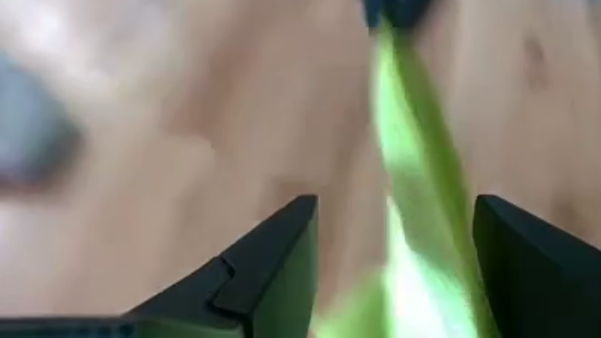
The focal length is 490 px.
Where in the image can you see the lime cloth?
(425, 252)

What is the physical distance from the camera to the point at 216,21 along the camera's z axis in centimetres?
36.0

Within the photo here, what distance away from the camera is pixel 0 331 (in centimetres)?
3.8

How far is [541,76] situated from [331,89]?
132 millimetres

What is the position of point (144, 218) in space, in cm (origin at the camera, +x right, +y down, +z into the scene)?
(-8.0, 2.5, 26.7)

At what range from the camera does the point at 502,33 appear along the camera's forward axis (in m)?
0.31

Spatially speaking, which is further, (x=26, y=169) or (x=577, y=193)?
(x=26, y=169)

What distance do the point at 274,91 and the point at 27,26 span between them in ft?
0.69

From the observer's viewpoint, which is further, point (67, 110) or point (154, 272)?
point (67, 110)

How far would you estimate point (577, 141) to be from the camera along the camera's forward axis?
25.5 centimetres

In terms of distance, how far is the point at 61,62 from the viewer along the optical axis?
354mm

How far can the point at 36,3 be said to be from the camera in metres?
0.40

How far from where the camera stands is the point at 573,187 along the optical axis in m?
0.24

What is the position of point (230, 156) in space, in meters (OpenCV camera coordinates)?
(-0.039, -0.008, 0.283)

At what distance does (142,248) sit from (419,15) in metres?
0.18

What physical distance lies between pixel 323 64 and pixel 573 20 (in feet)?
0.58

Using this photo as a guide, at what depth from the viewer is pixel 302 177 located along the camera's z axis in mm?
268

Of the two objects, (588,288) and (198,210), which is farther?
(198,210)
